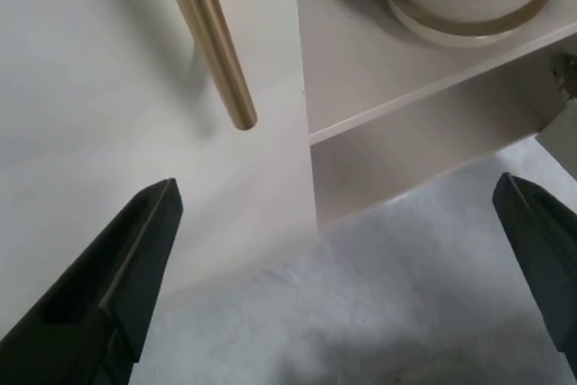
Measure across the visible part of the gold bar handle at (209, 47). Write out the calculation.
Real size ≈ 1.2 cm
Edge pixels: (198, 53), (231, 38)
Apparent size = √((231 - 198)² + (53 - 38)²) = 36 px
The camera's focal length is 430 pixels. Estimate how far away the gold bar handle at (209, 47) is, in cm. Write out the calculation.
Distance = focal length × real size / apparent size = 430 × 1.2 / 36 = 14.3 cm
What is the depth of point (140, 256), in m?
0.099
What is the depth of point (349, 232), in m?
0.699
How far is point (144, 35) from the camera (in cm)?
14.8
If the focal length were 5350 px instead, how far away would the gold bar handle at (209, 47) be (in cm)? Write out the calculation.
Distance = focal length × real size / apparent size = 5350 × 1.2 / 36 = 178.3 cm
